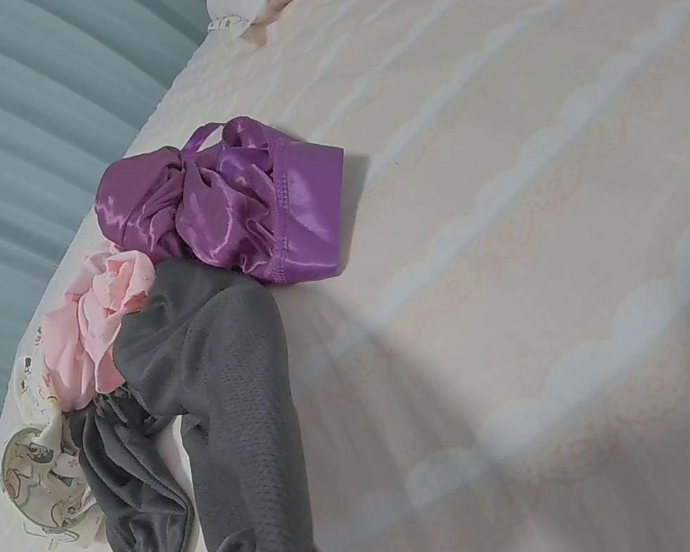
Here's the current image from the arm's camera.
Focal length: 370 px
Q: Estimate the camera's range to point column 68, row 537.
A: 178 mm
Q: If I'm looking through this camera, how far away is point column 346, row 12?
A: 350 mm
Q: Estimate how far point column 190, row 417 lies from point column 124, row 502 in the physical scene.
A: 100 mm
Q: Compare point column 124, row 502 with point column 567, row 201: which one is closer to the camera?
A: Point column 567, row 201
